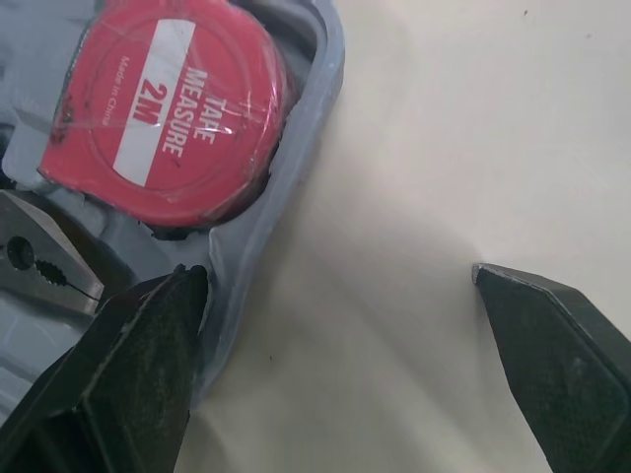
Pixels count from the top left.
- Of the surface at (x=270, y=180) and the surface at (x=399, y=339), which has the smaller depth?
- the surface at (x=270, y=180)
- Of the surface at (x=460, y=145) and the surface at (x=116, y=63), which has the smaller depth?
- the surface at (x=116, y=63)
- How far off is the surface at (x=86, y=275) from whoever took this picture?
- 92 mm
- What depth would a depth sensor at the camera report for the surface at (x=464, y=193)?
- 104 mm
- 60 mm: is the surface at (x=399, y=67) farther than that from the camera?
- yes
